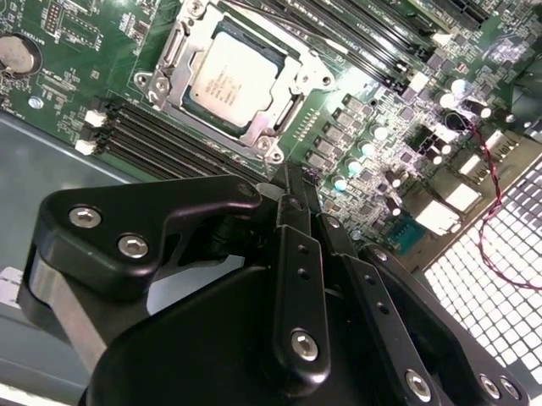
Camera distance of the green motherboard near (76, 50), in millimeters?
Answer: about 192 millimeters
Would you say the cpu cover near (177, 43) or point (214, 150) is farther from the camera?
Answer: point (214, 150)
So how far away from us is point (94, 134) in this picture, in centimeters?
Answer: about 19.9 centimeters
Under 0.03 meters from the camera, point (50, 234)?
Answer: no
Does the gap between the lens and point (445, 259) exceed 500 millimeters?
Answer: no
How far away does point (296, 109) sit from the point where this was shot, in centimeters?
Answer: about 19.9 centimeters
